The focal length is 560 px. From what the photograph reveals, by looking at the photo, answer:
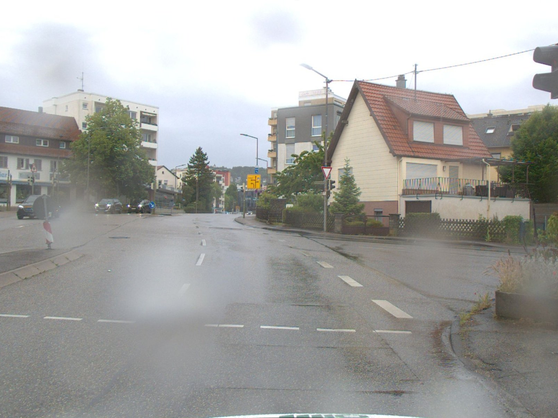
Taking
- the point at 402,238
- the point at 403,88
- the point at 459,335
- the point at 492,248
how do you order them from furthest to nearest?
the point at 403,88 → the point at 402,238 → the point at 492,248 → the point at 459,335

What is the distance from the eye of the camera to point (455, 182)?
34.5 meters

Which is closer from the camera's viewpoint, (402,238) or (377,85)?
(402,238)

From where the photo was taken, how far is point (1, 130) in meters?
72.9

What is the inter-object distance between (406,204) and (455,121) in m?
6.87

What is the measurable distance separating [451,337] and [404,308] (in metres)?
2.11

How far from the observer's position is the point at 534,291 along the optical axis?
7031 millimetres

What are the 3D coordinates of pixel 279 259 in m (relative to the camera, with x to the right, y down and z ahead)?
(0.01, 1.30, 15.23)

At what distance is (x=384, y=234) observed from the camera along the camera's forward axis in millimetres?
29286

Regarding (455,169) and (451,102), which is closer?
(455,169)

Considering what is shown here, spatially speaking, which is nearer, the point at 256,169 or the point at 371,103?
the point at 371,103

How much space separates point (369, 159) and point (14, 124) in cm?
5844

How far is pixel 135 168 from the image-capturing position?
76.1 m

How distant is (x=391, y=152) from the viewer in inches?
1275

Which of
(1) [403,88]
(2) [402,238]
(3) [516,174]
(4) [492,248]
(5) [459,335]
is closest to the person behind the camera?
(5) [459,335]

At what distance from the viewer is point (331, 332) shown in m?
6.95

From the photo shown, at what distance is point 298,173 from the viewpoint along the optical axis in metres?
42.6

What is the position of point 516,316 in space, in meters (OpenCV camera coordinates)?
(3.04, 1.31, 7.14)

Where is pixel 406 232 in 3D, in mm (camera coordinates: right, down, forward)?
(6559, 1164, 28890)

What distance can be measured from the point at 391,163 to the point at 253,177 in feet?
101

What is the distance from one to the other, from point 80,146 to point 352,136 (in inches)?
1833

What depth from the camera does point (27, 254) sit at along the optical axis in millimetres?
13982

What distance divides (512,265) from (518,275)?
23cm
